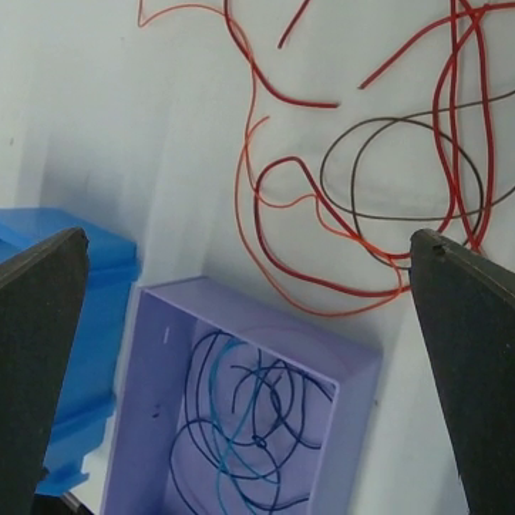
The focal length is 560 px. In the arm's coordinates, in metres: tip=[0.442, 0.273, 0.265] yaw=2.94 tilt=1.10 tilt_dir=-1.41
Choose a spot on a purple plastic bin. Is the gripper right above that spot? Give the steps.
Purple plastic bin: at (353, 373)
Spot straight below the gripper: (474, 232)
Gap right in the picture ≈ -0.063 m
Gap up in the picture ≈ -0.084 m
Picture right, in the arm's axes = (cos(yaw), sin(yaw)) = (cos(2.94), sin(2.94)) = (-0.980, 0.200)
Picture up, in the arm's axes = (-sin(yaw), cos(yaw)) = (-0.200, -0.980)
Move = gap right · picture right + gap up · picture up = -0.063 · (-0.980, 0.200) + (-0.084) · (-0.200, -0.980) = (0.079, 0.070) m
Target = tip + move = (0.442, 0.273) + (0.079, 0.070) = (0.521, 0.343) m
Distance to move = √(0.079² + 0.070²) = 0.106 m
Lined up (within 0.02 m)? 0.106 ≥ 0.02, so no
